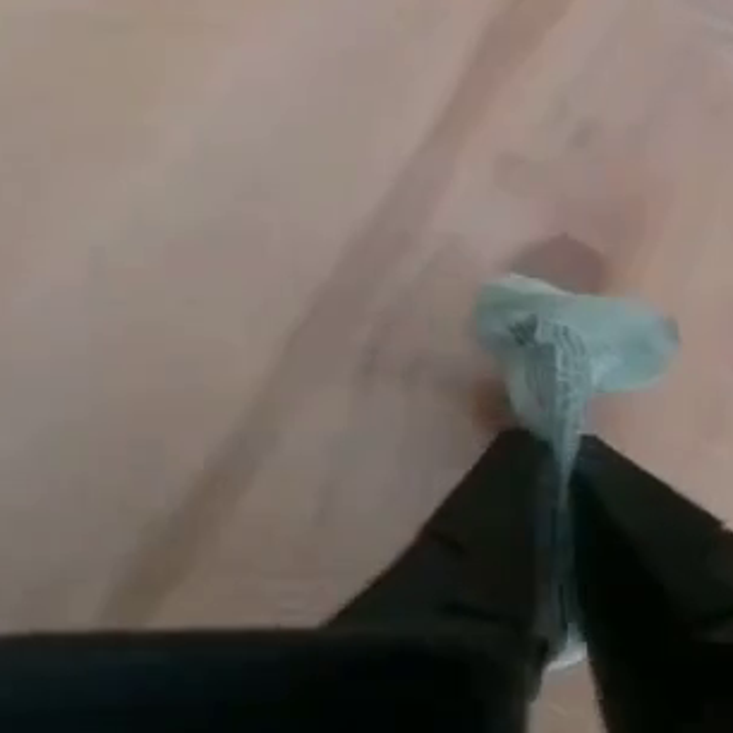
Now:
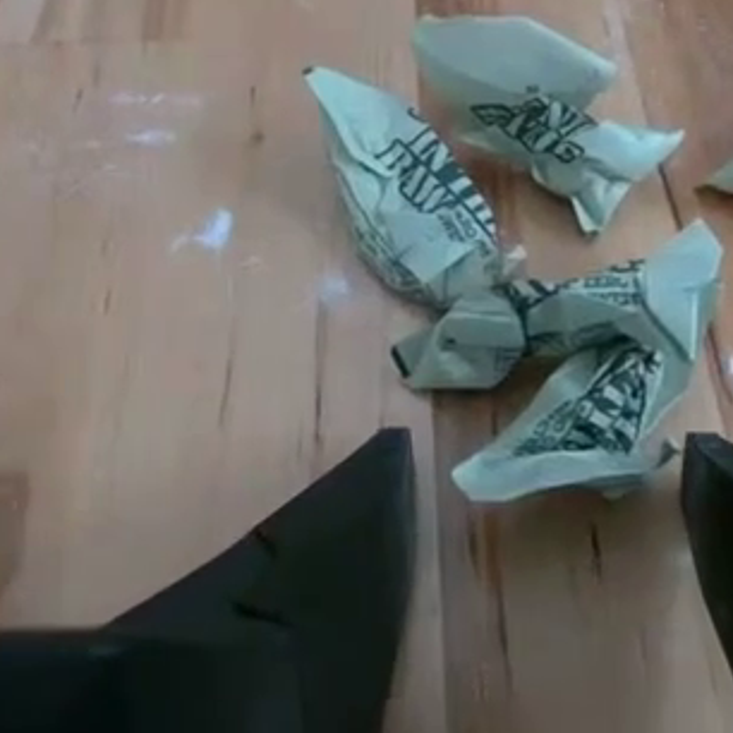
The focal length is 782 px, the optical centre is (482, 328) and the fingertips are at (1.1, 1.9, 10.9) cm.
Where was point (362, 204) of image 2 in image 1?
out of view
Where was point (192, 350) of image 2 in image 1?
out of view
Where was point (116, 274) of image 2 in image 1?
[711, 142]
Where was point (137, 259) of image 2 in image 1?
[729, 141]
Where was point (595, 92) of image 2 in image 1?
out of view
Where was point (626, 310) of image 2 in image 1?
out of view
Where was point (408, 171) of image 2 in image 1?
out of view
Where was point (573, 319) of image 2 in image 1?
out of view
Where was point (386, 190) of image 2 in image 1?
out of view
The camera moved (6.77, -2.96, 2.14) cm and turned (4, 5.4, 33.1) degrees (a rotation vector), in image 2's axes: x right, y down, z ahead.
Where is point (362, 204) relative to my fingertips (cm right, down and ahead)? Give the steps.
In image 1: out of view, so can't triangulate
Depth by eye ~ 12.9 cm
Right of the camera = (x - centre x) * depth / focal length = (362 - 482) * 12.9 / 782 = -2.0 cm
Down from the camera = (y - centre y) * depth / focal length = (204 - 328) * 12.9 / 782 = -2.0 cm
Offset = (right, down, depth) - fingertips = (-2.0, -2.0, 12.9) - (1.1, 1.9, 10.9) = (-3.1, -3.9, 2.0) cm
Between the fingers? no
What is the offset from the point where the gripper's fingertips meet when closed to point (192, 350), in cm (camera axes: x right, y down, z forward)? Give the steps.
In image 1: out of view, so can't triangulate
Depth by eye ~ 12.2 cm
Right of the camera = (x - centre x) * depth / focal length = (192 - 482) * 12.2 / 782 = -4.5 cm
Down from the camera = (y - centre y) * depth / focal length = (350 - 328) * 12.2 / 782 = 0.3 cm
Offset = (right, down, depth) - fingertips = (-4.5, 0.3, 12.2) - (1.1, 1.9, 10.9) = (-5.6, -1.6, 1.3) cm
Between the fingers? no
